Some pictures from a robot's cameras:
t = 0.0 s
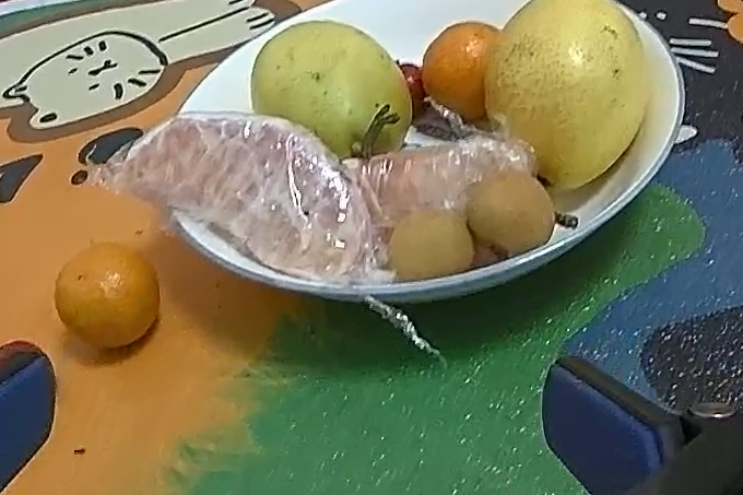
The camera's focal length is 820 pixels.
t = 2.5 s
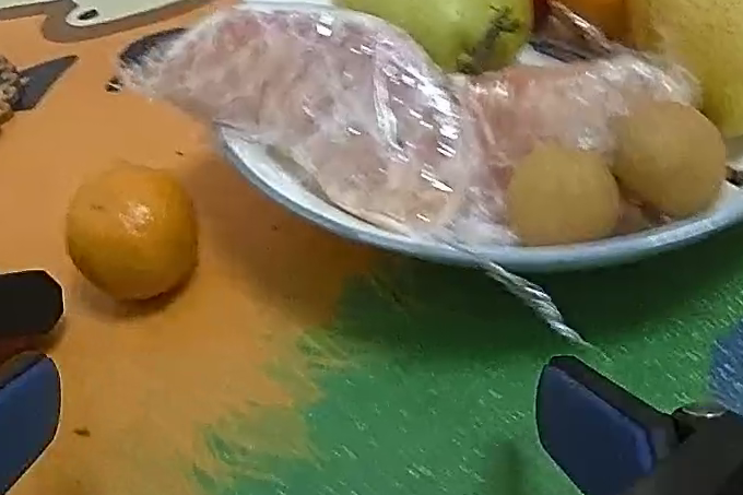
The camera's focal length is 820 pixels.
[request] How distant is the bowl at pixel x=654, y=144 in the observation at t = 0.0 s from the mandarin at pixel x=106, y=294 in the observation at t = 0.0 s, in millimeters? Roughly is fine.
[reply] 198 mm
